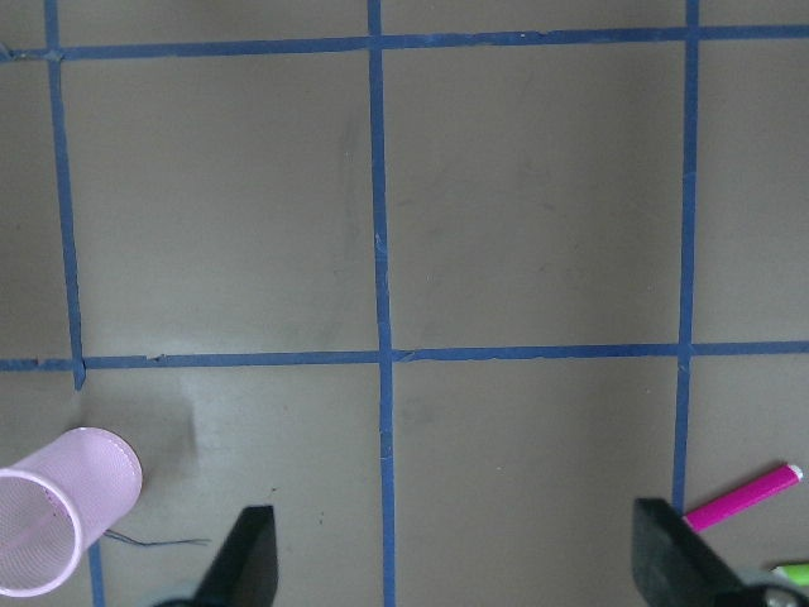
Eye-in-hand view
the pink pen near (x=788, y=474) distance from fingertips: 17.2in.
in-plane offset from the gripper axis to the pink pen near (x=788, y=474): Right 11.6in, then down 4.5in.
